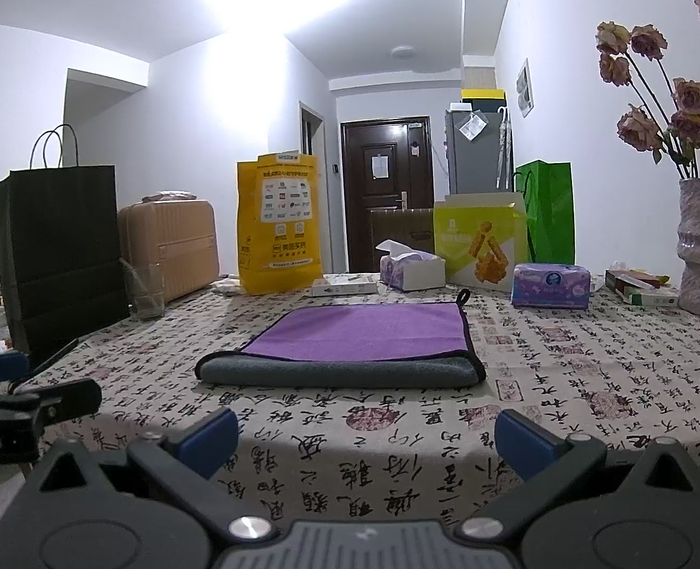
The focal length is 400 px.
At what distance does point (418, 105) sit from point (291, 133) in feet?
6.654

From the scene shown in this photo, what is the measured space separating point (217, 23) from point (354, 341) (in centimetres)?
351.4

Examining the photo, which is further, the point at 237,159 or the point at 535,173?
the point at 237,159

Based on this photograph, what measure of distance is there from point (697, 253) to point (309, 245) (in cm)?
78.9

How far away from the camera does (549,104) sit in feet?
5.728

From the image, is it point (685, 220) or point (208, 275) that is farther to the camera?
point (208, 275)

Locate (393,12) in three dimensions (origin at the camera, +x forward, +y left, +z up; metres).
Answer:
(2.876, -0.348, 2.423)

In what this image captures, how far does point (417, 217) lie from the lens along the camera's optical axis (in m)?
1.538

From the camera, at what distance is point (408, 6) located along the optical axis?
275.7 centimetres

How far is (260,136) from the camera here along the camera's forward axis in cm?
304.9

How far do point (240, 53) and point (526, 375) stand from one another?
11.756 feet

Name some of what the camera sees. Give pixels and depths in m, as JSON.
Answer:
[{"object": "counter", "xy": [606, 402], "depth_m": 0.280}, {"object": "grey fridge", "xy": [478, 153], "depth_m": 3.142}, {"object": "towel", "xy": [351, 345], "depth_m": 0.480}]

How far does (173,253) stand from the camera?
2.742 feet

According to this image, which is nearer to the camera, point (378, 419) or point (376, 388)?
point (378, 419)

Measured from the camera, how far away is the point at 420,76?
4.457 meters

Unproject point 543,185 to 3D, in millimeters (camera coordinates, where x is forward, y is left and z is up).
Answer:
(713, -387, 208)

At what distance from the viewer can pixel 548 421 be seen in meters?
0.270

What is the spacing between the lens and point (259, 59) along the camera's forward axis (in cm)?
296.0
